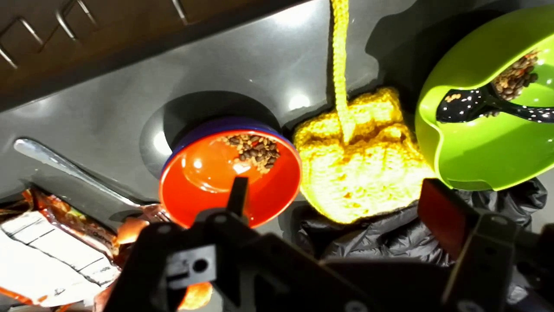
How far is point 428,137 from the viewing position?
281mm

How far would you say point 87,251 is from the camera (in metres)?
0.348

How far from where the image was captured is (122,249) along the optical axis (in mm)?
389

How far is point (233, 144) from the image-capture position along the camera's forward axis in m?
0.319

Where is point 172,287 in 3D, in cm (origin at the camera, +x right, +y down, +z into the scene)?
(-3.4, 4.2, 10.2)

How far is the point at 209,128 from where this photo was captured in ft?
0.926

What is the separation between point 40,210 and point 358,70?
13.39 inches

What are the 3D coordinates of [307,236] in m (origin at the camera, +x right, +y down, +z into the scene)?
(0.039, 0.103, 0.407)

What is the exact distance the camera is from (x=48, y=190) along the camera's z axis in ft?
1.065

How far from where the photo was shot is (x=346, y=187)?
0.368 m

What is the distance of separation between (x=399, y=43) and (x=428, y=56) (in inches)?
1.59

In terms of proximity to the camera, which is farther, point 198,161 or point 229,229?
point 198,161

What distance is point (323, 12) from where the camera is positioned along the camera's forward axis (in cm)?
26.4

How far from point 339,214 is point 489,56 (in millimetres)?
233

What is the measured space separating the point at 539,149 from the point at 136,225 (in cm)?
45.3

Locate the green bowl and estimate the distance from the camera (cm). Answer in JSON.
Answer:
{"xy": [497, 147], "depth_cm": 36.1}

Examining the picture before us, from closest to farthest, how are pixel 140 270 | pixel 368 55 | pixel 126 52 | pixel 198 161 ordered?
pixel 140 270
pixel 126 52
pixel 368 55
pixel 198 161

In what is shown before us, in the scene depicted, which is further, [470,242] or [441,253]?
[441,253]

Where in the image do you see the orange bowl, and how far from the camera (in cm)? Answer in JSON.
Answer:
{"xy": [208, 173], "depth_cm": 34.5}
